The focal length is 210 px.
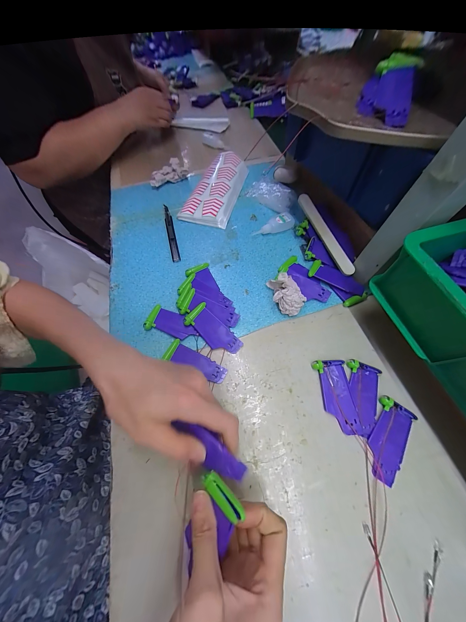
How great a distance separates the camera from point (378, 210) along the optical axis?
0.309 meters

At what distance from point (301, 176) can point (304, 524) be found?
0.575 metres

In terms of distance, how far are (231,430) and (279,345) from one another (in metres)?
0.157

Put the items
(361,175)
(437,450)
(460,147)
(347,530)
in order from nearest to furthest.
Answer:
(460,147), (347,530), (437,450), (361,175)

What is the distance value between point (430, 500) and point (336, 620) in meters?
0.146

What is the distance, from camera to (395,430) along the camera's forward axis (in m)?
0.251

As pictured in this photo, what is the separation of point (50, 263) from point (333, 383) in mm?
767

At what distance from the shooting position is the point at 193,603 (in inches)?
4.88

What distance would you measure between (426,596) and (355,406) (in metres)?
0.162

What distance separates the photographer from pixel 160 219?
427 mm

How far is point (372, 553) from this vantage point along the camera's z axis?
20.5cm

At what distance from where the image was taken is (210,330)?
0.309 m

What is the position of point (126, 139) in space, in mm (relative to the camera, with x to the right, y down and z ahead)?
(-283, -453, 545)

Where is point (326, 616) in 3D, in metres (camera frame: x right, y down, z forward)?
(0.086, 0.279, 0.188)

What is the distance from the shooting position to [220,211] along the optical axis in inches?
16.11

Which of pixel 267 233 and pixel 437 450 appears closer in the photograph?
pixel 437 450

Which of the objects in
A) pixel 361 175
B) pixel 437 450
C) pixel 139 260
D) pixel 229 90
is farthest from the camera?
pixel 229 90

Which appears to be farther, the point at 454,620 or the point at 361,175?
the point at 361,175

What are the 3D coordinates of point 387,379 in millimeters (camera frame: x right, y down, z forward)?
(209, 93, 278)

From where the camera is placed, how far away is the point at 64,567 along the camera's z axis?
0.252 m

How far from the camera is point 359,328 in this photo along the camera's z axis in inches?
12.57

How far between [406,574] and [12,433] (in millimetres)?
400
